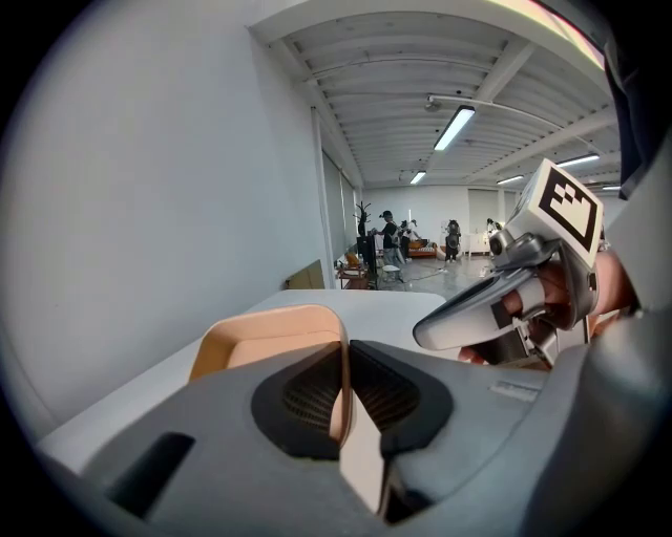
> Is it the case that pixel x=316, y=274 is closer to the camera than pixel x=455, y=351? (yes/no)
no
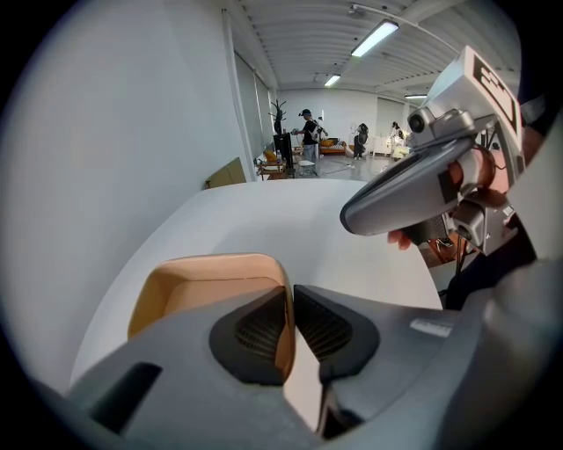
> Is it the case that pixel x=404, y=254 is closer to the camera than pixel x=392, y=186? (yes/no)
no
